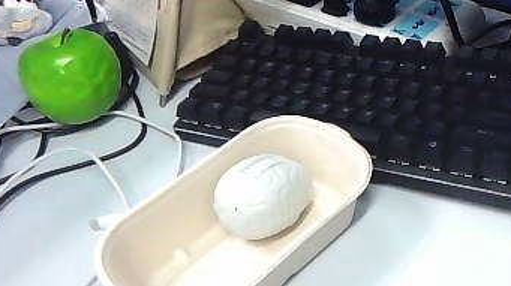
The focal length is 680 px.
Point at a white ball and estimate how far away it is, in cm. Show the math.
Pixel: (261, 195)
Edges: (219, 216), (308, 172)
Size in the image = √((308 - 219)² + (216 - 172)²) = 99 px
True size ≈ 6.9 cm
Depth = focal length × true size / size in the image = 680 × 6.9 / 99 = 47.4 cm
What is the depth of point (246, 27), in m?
0.635
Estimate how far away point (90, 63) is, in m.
0.572
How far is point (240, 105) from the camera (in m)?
0.559
